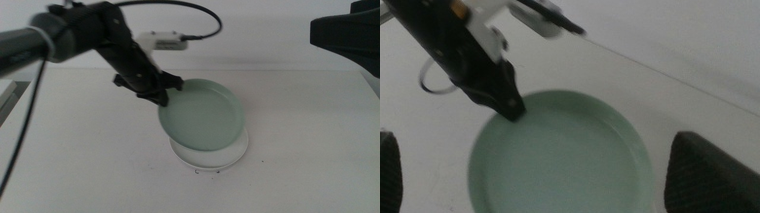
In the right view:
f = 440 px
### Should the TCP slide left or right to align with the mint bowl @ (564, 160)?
right

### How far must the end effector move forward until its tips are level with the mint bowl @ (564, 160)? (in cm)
30.4 cm

